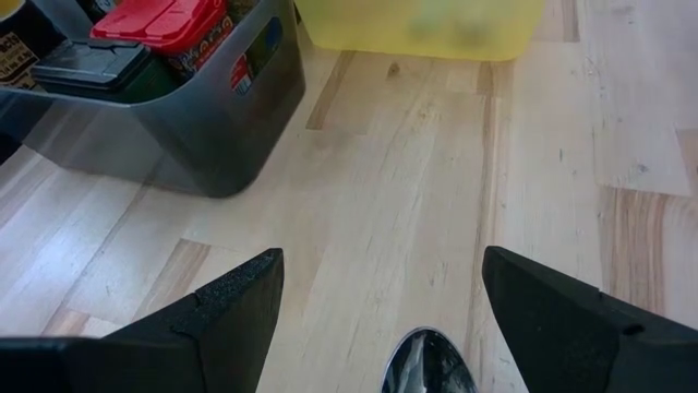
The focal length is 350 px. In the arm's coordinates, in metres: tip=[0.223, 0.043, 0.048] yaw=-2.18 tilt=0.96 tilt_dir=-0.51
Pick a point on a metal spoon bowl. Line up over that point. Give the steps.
Metal spoon bowl: pixel (429, 361)
Spot straight below the gripper: (395, 320)
Gap right in the image: about 0.013 m
Gap up in the image: about -0.022 m
Image right, in the arm's axes = (cos(yaw), sin(yaw)) = (cos(-2.18), sin(-2.18)) = (-0.572, -0.820)
Image up, in the arm's axes = (-sin(yaw), cos(yaw)) = (0.820, -0.572)
Move = gap right * image right + gap up * image up = 0.013 * (-0.572, -0.820) + (-0.022) * (0.820, -0.572) = (-0.025, 0.002) m
Goal = tip + move = (0.223, 0.043) + (-0.025, 0.002) = (0.198, 0.045) m
Distance to move = sqrt((-0.025)^2 + 0.002^2) = 0.025 m
Lined up before the move (within 0.02 m)? 0.025 >= 0.02, so no
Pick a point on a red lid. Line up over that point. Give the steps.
Red lid: pixel (158, 20)
Spot straight below the gripper: (395, 320)
Gap right in the image: about -0.106 m
Gap up in the image: about 0.129 m
Image right, in the arm's axes = (cos(yaw), sin(yaw)) = (cos(-2.18), sin(-2.18)) = (-0.572, -0.820)
Image up, in the arm's axes = (-sin(yaw), cos(yaw)) = (0.820, -0.572)
Move = gap right * image right + gap up * image up = -0.106 * (-0.572, -0.820) + 0.129 * (0.820, -0.572) = (0.166, 0.013) m
Goal = tip + move = (0.223, 0.043) + (0.166, 0.013) = (0.389, 0.056) m
Distance to move = sqrt(0.166^2 + 0.013^2) = 0.167 m
Lined up before the move (within 0.02 m)? 0.167 >= 0.02, so no
